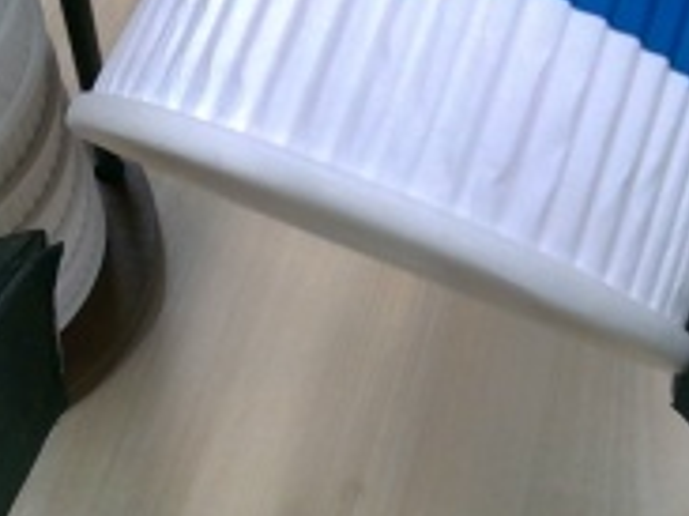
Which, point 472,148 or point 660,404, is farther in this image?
point 660,404

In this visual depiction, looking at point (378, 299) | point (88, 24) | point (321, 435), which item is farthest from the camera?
point (378, 299)

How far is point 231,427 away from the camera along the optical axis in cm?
21.2

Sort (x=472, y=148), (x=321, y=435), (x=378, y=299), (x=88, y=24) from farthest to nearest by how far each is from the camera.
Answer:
(x=378, y=299) → (x=321, y=435) → (x=88, y=24) → (x=472, y=148)

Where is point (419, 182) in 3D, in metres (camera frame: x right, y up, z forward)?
(0.006, 0.006, 0.069)

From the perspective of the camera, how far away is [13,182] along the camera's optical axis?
0.155m

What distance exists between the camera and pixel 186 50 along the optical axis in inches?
2.90

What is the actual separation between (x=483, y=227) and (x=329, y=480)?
0.501ft

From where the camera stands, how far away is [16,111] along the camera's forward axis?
14.5 centimetres

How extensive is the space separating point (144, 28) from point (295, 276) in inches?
6.23

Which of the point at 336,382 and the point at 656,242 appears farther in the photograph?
the point at 336,382

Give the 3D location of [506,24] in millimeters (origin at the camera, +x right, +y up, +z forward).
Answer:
(14, 20, 71)

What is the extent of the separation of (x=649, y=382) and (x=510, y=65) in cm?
18.3

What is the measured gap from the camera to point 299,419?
8.49 inches

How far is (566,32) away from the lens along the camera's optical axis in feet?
0.236

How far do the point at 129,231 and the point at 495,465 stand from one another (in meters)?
0.115

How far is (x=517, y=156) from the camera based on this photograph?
0.070 metres

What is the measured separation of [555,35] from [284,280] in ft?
0.551

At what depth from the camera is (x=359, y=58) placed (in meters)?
0.070

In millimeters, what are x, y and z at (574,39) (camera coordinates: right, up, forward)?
(20, 19, 72)

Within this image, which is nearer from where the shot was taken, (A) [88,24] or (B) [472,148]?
(B) [472,148]

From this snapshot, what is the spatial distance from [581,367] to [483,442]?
37 mm

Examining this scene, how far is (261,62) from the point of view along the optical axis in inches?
2.78
